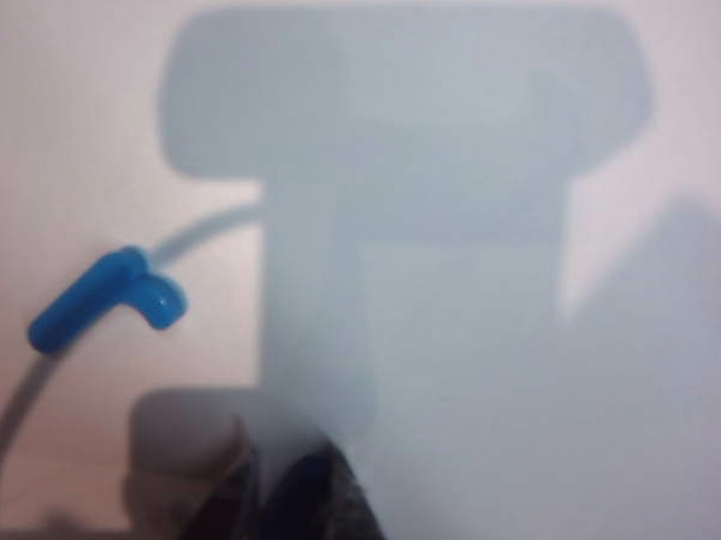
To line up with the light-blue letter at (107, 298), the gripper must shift left.
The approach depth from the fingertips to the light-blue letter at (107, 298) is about 0.01 meters.
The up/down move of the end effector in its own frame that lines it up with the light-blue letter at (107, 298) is 0.03 meters up.
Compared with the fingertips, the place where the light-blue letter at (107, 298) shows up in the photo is higher.
